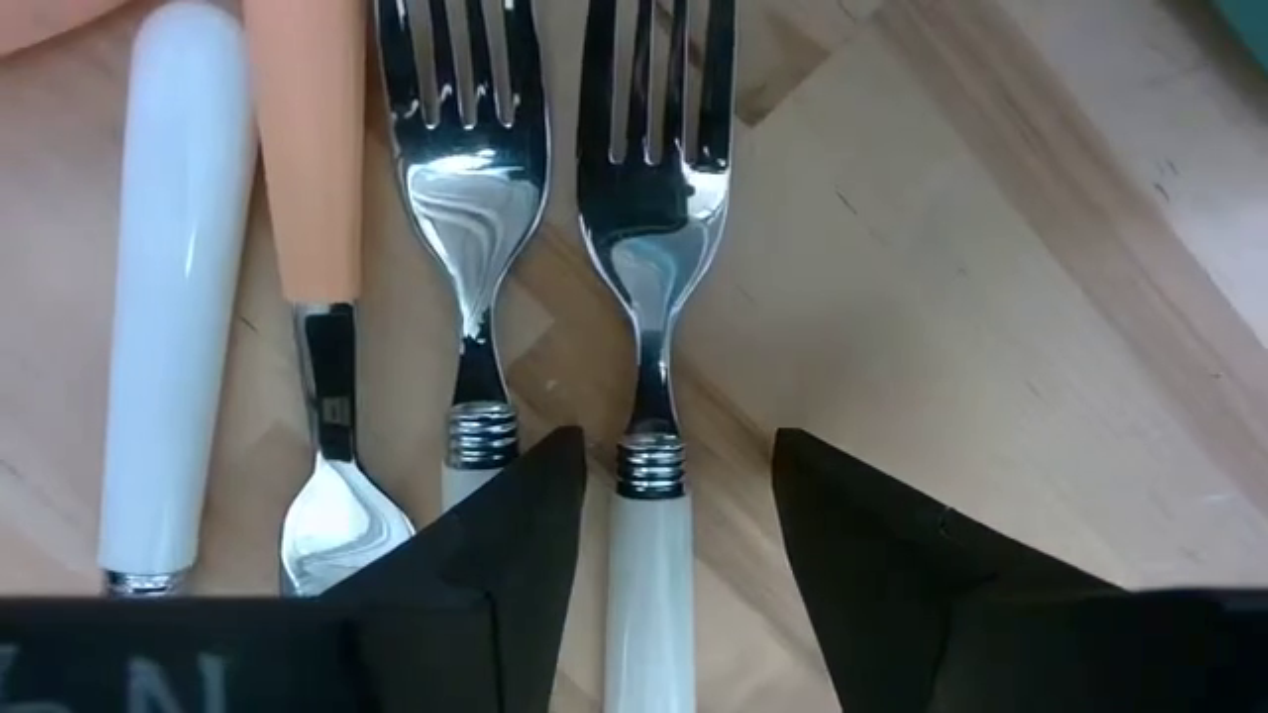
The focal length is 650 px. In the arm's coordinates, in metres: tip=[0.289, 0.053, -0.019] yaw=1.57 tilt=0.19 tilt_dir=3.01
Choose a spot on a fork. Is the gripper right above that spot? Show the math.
Fork: at (650, 258)
Where the gripper would land: (693, 461)
Error right in the image ≈ -0.007 m
Error up in the image ≈ 0.034 m
Image right, in the arm's axes = (cos(yaw), sin(yaw)) = (cos(1.57), sin(1.57)) = (0.001, 1.000)
Image up, in the arm's axes = (-sin(yaw), cos(yaw)) = (-1.000, 0.001)
Move = error right * image right + error up * image up = -0.007 * (0.001, 1.000) + 0.034 * (-1.000, 0.001) = (-0.034, -0.007) m
New position = tip + move = (0.289, 0.053) + (-0.034, -0.007) = (0.255, 0.046) m
Distance to move = sqrt((-0.034)^2 + (-0.007)^2) = 0.035 m
Lined up (within 0.02 m)? 0.035 >= 0.02, so no
